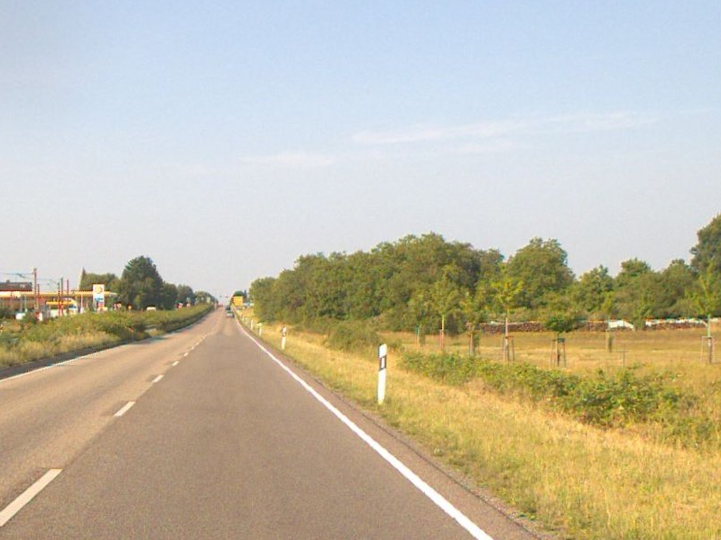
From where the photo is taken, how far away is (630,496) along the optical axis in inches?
542

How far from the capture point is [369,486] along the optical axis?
1446 centimetres

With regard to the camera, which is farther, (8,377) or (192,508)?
(8,377)

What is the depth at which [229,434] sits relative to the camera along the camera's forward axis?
20.8 m

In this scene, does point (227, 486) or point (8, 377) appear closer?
point (227, 486)

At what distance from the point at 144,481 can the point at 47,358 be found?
33324mm

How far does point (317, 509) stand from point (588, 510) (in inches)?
91.4

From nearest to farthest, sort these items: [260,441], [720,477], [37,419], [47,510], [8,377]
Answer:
[47,510]
[720,477]
[260,441]
[37,419]
[8,377]

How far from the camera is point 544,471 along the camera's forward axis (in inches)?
622

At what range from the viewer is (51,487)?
13705mm

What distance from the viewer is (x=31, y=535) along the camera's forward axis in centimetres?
1057

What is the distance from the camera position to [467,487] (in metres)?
15.0

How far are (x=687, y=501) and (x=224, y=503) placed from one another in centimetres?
417

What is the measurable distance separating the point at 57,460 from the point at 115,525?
5343 millimetres

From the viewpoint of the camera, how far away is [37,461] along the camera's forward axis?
53.0 ft

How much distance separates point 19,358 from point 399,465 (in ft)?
92.0

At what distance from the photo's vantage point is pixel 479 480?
50.2ft

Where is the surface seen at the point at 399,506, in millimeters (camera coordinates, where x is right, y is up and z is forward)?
(335, -1965, 12726)

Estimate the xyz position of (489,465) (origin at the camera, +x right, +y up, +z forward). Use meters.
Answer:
(1.48, -2.15, 16.86)

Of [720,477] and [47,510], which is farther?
[720,477]

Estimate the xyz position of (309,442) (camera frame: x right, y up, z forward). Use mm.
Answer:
(-696, -2225, 19666)

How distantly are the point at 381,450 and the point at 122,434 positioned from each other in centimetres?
391

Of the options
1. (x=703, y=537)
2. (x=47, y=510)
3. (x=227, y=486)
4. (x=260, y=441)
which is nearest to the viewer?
(x=703, y=537)
